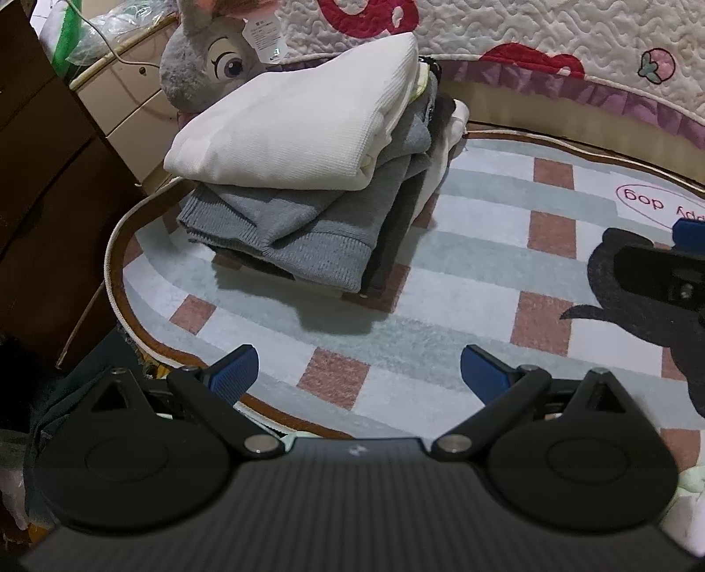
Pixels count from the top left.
Query: In terms of distance to the camera, which is greater: the rug @ (476, 264) or pixel (137, 405)?
Result: rug @ (476, 264)
Query: In terms of distance to the camera, which is greater: pixel (595, 143) or pixel (422, 130)?
Result: pixel (595, 143)
Query: In terms of distance to the camera, which is greater: pixel (488, 99) or pixel (621, 212)?
Result: pixel (488, 99)
Query: In terms of distance to the camera, which is greater: pixel (153, 204) or pixel (233, 126)?
Result: pixel (153, 204)
